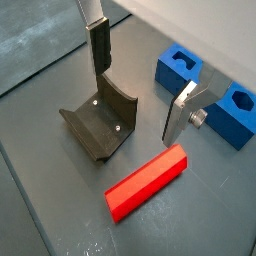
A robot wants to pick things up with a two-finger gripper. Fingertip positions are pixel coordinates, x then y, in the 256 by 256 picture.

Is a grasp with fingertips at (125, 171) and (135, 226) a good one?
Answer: Yes

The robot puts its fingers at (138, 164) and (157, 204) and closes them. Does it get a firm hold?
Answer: Yes

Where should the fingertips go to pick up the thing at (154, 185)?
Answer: [[138, 165], [156, 203]]

